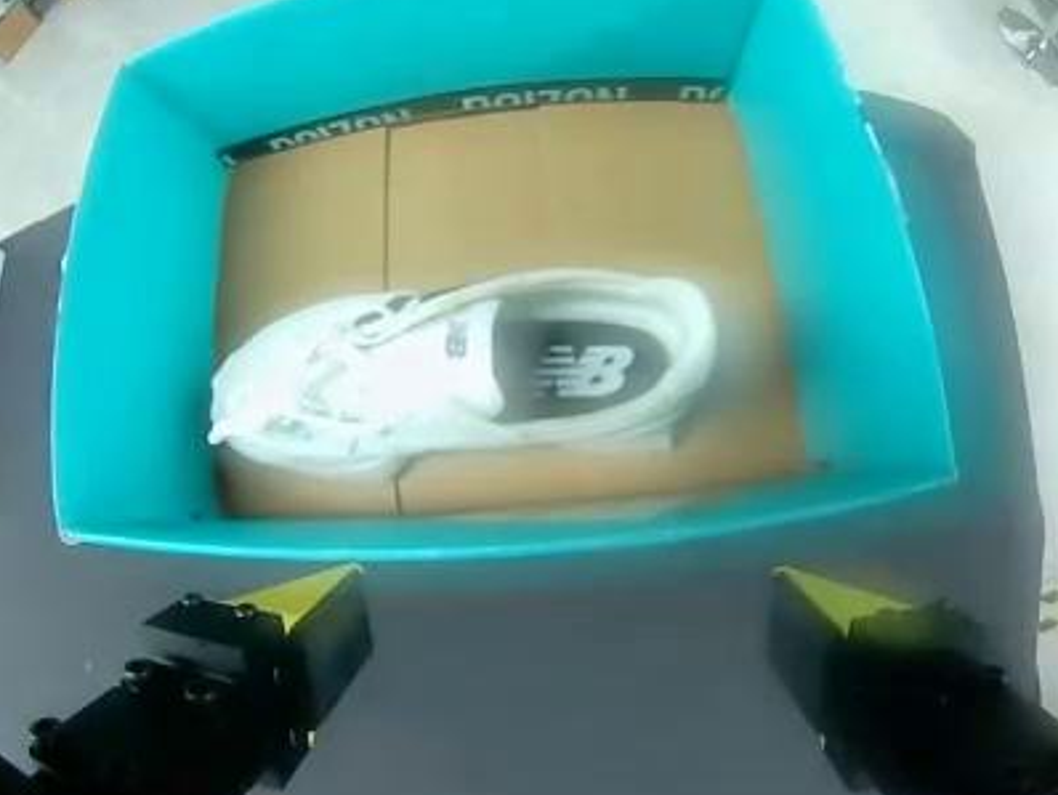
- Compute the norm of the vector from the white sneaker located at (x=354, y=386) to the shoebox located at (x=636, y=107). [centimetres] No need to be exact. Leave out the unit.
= 27
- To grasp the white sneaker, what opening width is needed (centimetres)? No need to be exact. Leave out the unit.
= 7
